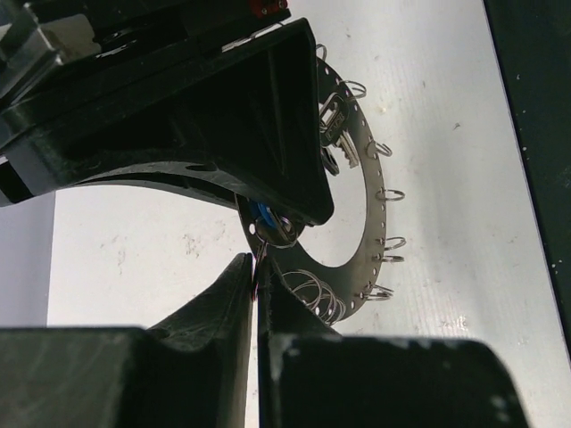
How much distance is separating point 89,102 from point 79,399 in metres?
0.061

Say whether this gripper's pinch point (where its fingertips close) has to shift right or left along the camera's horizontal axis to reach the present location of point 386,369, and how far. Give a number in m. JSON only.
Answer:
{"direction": "right", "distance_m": 0.019}

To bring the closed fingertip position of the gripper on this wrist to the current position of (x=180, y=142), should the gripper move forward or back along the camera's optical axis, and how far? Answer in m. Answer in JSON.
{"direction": "back", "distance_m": 0.054}

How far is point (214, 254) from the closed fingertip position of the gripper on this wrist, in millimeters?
307

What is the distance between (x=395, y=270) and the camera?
329 mm

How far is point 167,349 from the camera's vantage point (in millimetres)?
40

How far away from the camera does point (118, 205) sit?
571mm

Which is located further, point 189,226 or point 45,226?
point 45,226

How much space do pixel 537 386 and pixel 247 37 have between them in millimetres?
290

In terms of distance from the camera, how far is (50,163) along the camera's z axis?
71mm

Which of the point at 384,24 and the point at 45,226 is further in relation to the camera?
the point at 45,226

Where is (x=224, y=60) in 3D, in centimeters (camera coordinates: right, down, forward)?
(-1.6, -4.0, 9.9)

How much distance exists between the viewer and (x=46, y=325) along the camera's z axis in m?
0.632

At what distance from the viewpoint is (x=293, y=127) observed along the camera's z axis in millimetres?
140

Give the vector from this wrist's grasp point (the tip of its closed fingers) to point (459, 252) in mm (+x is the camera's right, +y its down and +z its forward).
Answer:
(146, 11, 155)

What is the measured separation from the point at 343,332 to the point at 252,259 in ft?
0.720

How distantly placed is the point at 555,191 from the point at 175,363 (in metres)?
0.311

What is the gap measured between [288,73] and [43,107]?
3.32 inches

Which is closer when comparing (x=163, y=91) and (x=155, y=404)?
(x=155, y=404)

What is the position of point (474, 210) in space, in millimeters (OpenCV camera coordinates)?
(146, -2, 304)

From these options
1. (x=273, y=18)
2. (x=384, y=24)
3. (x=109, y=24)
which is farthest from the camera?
(x=384, y=24)

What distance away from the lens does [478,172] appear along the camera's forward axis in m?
0.307

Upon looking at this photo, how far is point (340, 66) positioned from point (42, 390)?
1.335ft

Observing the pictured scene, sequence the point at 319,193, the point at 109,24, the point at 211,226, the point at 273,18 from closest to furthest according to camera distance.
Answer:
the point at 109,24, the point at 273,18, the point at 319,193, the point at 211,226

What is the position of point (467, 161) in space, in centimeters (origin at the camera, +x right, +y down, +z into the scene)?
(14.5, -4.1, 31.2)

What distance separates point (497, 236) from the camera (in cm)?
29.2

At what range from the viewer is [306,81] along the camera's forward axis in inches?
5.42
